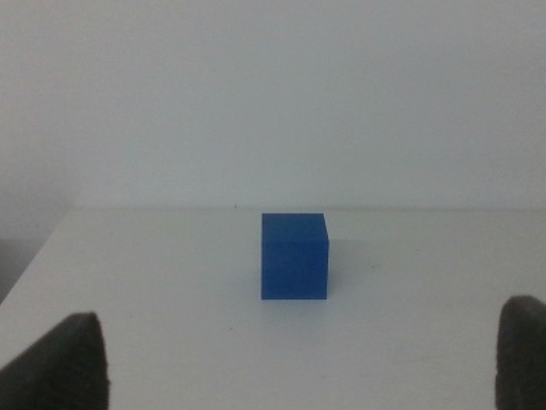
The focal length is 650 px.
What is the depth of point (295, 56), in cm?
59.4
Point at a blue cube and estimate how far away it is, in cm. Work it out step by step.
Position in the image: (294, 231)
Endpoints: (295, 214), (295, 298)
Span in pixels = 298 - 214 = 84 px
True span: about 6.8 cm
Distance from the camera = focal length * true span / span in pixels = 650 * 6.8 / 84 = 52.6 cm
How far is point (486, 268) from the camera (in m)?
0.544
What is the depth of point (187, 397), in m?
0.398
